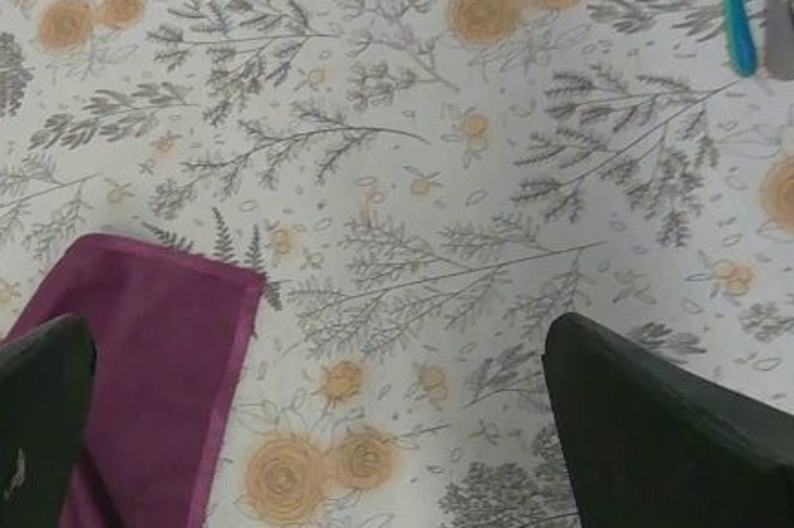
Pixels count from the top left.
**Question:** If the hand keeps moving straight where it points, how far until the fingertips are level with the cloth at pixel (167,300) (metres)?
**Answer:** I'd say 0.167 metres.

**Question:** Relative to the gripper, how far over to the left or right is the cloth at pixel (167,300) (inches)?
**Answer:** 3.3 inches left, roughly.

